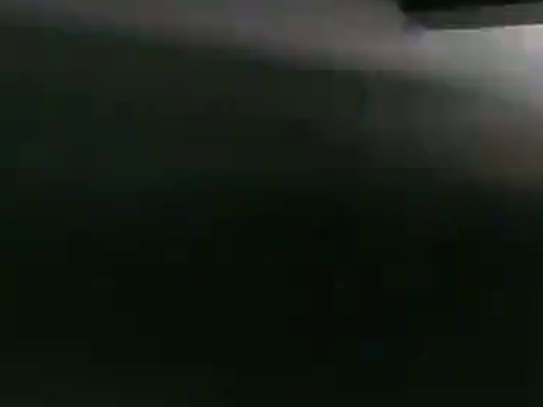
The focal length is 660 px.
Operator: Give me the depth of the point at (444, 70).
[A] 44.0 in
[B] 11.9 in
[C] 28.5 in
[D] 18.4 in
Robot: [D] 18.4 in
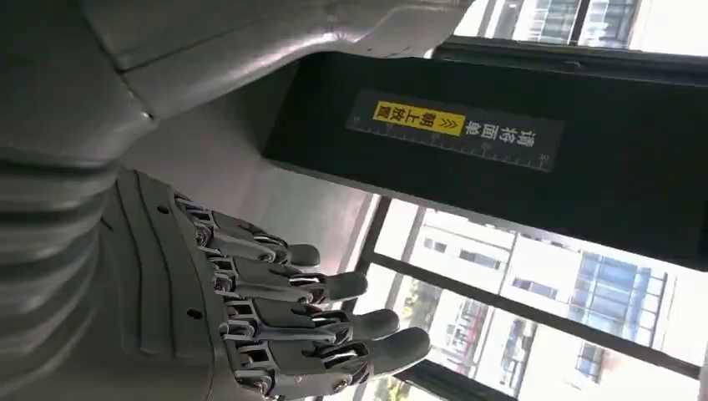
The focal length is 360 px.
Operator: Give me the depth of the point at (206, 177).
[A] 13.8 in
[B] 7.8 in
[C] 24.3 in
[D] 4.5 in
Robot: [A] 13.8 in
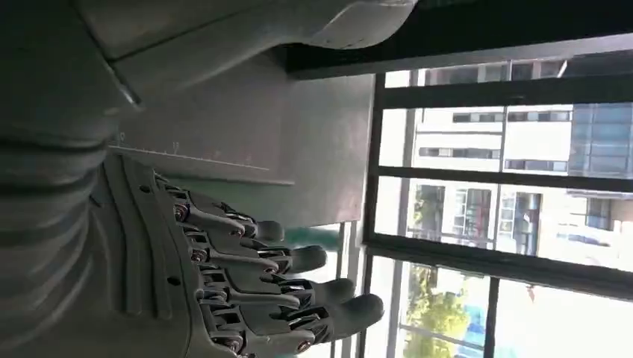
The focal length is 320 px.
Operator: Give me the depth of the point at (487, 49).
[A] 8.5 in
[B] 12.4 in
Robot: [B] 12.4 in
